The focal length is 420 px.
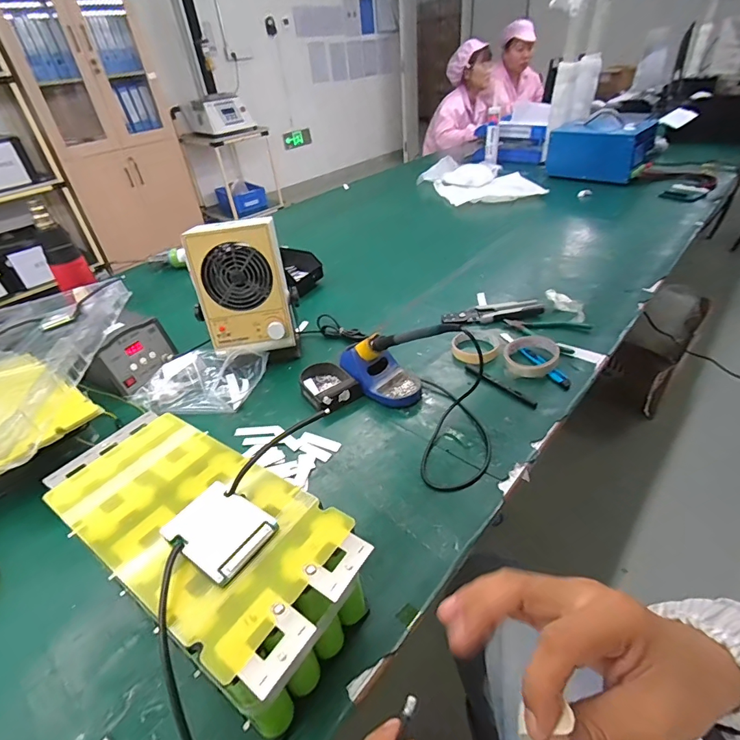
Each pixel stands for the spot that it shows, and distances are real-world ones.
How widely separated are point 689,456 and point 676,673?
5.386 ft

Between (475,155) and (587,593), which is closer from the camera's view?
(587,593)

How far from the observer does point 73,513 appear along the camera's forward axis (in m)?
0.385

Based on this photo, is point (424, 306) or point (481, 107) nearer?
point (424, 306)

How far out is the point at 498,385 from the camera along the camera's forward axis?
0.675 meters

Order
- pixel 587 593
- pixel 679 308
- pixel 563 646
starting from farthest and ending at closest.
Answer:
pixel 679 308
pixel 587 593
pixel 563 646

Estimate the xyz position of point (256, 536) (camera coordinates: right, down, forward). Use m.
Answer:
(-0.090, 0.132, 0.335)

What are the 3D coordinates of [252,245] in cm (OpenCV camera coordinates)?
(-18.6, -19.8, 67.0)

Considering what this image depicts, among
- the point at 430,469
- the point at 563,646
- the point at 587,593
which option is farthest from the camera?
the point at 430,469

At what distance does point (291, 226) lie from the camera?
148.2 centimetres

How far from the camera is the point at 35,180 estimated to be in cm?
216.3

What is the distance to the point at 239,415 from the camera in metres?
0.674

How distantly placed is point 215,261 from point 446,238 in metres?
0.791

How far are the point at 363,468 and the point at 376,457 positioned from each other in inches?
0.98

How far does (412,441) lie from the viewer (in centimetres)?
60.0

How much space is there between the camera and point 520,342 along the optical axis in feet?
2.424

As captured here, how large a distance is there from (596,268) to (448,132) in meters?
1.405

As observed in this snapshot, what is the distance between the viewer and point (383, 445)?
1.969 ft

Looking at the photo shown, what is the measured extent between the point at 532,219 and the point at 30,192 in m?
2.439

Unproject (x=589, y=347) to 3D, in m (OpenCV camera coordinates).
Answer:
(0.398, -0.041, 0.770)

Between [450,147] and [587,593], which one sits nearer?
[587,593]

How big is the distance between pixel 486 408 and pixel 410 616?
31.7 centimetres

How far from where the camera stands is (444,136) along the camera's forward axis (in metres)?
2.004
